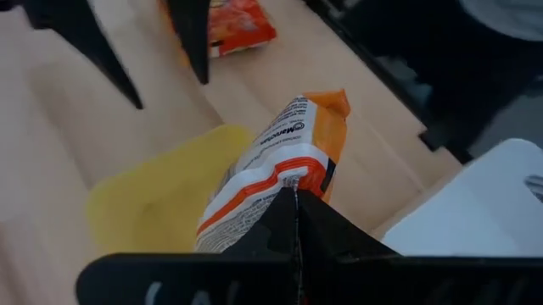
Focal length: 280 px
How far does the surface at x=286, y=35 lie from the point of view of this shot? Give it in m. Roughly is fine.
That's 0.37 m.

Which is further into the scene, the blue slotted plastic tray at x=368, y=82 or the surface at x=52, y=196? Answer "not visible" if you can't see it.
not visible

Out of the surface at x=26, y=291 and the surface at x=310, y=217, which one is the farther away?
The surface at x=26, y=291 is more distant.

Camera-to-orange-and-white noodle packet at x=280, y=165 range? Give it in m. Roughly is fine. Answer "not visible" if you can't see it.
The camera is 0.11 m from the orange-and-white noodle packet at x=280, y=165.

